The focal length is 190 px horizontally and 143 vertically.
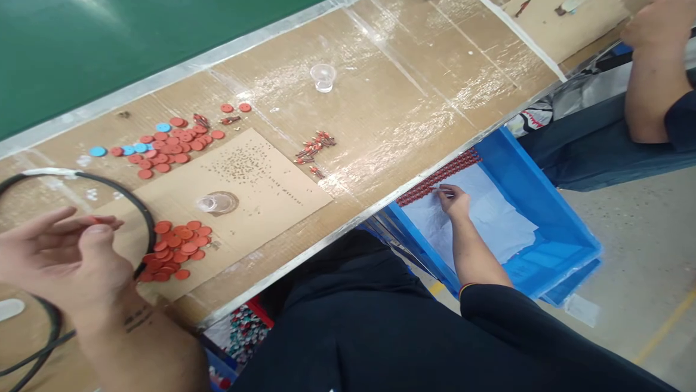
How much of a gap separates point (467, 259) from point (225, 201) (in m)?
0.464

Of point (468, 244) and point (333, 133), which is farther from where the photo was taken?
point (468, 244)

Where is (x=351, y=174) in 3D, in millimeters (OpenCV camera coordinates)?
(7, -48, 307)

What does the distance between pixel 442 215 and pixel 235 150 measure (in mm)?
558

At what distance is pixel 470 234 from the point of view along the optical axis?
423mm

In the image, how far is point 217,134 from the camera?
284mm

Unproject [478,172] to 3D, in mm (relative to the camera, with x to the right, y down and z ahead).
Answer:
(413, -99, 580)

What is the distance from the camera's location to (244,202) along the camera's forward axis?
0.932ft

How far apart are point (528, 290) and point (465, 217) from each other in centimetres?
29.9

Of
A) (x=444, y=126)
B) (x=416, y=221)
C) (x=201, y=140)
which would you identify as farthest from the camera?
(x=416, y=221)

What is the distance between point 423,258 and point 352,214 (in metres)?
0.267

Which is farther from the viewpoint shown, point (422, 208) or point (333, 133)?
point (422, 208)

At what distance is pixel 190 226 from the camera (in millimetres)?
273

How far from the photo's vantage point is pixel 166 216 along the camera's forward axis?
0.897ft

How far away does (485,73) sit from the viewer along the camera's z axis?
34.5 centimetres

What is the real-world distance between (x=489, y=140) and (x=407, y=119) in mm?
355

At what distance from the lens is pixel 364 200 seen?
0.308 metres

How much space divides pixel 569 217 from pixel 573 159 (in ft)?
0.700

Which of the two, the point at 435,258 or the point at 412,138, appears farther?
the point at 435,258

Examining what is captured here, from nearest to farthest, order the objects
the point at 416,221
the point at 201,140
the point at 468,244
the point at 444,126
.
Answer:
the point at 201,140 → the point at 444,126 → the point at 468,244 → the point at 416,221

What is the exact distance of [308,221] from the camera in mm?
296

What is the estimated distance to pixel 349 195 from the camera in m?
0.305

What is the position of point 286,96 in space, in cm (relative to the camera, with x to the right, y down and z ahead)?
(-10.0, -21.5, 29.8)
